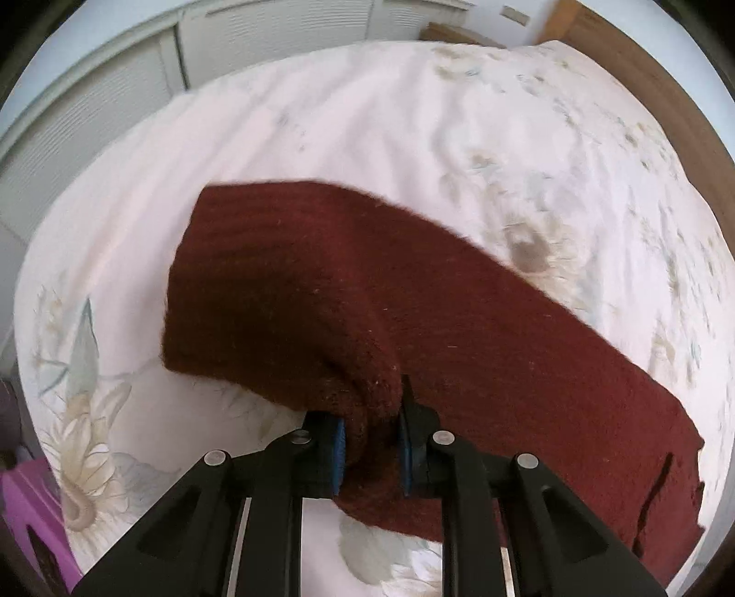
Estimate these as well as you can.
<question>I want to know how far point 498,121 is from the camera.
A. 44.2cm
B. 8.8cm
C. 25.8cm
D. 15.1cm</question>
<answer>C. 25.8cm</answer>
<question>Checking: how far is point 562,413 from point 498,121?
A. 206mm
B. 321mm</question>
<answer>B. 321mm</answer>
